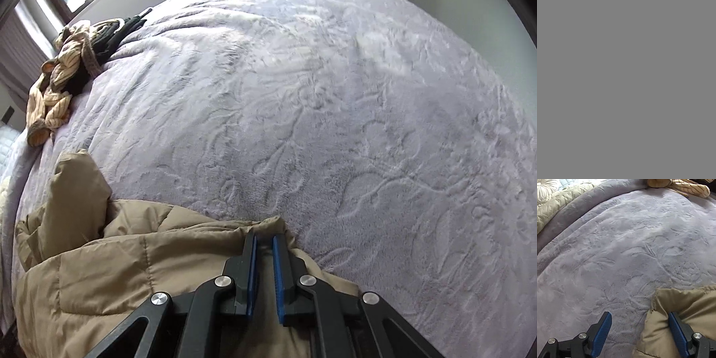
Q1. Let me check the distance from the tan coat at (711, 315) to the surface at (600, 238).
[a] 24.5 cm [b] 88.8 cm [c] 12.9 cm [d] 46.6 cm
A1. a

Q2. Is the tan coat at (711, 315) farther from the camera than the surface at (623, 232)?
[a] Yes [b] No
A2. b

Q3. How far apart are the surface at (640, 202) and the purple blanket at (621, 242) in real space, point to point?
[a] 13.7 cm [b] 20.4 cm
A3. b

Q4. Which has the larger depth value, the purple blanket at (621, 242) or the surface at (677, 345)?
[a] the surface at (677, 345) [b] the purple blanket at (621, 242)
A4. b

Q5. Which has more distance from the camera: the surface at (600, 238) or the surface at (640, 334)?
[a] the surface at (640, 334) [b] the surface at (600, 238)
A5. b

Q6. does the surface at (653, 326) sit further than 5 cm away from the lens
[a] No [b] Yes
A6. b

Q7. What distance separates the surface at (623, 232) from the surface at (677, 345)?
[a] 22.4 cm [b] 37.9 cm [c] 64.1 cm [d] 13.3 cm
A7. a

